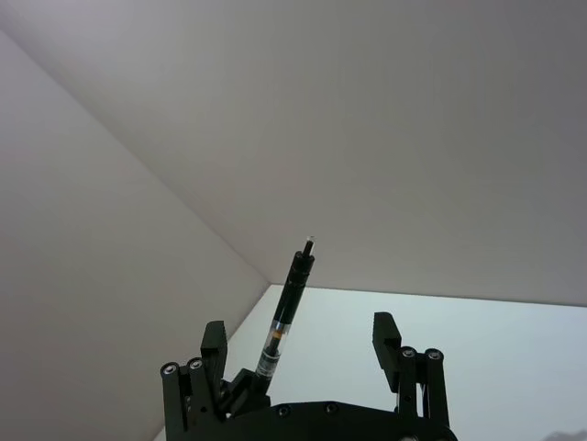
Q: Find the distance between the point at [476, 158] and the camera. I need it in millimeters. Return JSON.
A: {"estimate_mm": 294}
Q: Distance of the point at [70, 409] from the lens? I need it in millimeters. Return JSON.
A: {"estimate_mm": 762}
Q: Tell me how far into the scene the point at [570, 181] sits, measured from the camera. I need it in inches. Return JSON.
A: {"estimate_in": 10.4}
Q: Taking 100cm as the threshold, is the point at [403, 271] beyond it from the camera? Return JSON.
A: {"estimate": false}
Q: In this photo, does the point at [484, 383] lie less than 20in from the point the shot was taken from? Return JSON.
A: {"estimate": true}
